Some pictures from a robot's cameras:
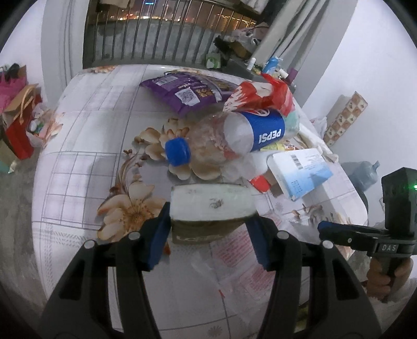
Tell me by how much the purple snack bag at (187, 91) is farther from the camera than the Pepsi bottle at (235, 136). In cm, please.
About 2.8cm.
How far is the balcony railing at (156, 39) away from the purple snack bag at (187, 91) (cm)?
About 225.8cm.
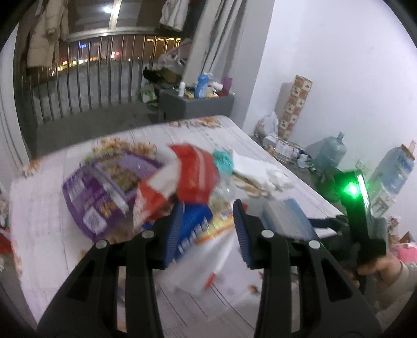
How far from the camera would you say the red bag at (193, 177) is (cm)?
About 18.0cm.
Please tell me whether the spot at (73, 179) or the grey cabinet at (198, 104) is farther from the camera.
The grey cabinet at (198, 104).
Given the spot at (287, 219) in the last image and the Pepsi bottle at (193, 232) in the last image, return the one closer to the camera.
The Pepsi bottle at (193, 232) in the last image.
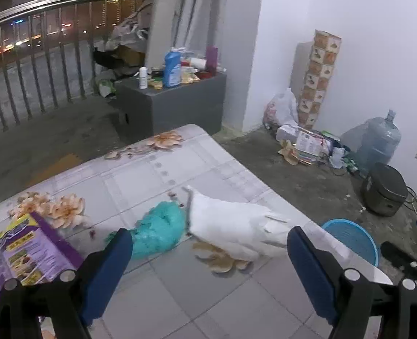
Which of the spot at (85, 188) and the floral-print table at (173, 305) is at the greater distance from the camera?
The spot at (85, 188).
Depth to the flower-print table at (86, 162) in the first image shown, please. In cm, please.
About 15.5cm.
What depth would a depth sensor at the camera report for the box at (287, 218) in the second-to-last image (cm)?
About 23.7cm.
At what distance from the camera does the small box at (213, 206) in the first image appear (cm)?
About 9.3cm.
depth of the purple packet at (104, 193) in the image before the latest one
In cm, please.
About 17.8cm.
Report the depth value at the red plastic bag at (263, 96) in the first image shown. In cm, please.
About 20.1cm.
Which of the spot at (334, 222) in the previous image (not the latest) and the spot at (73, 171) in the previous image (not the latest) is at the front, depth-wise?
The spot at (334, 222) in the previous image (not the latest).
